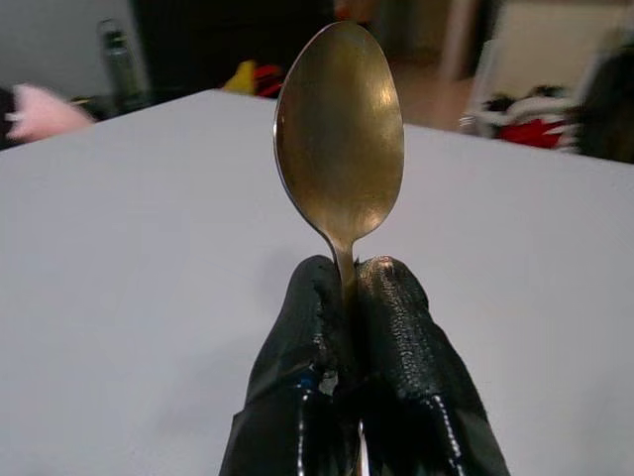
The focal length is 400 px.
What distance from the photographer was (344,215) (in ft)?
0.368

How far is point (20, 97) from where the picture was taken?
871 mm

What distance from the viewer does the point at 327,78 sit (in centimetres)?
11.5

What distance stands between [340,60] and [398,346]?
8.7 cm

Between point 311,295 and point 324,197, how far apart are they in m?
0.041

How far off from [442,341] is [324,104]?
7.4 cm

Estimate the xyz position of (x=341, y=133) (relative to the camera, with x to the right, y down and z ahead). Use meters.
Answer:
(0.007, -0.029, 0.115)

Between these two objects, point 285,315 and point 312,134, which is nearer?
point 285,315

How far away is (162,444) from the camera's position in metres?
0.194

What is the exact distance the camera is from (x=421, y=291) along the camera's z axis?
84mm

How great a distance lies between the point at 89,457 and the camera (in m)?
0.191

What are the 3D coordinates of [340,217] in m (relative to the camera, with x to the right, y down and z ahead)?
(0.006, -0.005, 0.111)

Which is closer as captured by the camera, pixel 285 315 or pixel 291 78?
pixel 285 315

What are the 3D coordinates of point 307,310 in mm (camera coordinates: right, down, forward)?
(-2, 13, 71)

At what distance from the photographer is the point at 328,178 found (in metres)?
0.111

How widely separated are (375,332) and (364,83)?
0.081m

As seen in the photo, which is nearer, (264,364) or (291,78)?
(264,364)

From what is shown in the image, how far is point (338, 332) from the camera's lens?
0.223ft

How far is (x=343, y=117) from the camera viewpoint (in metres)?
0.116

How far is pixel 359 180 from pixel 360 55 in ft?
0.130
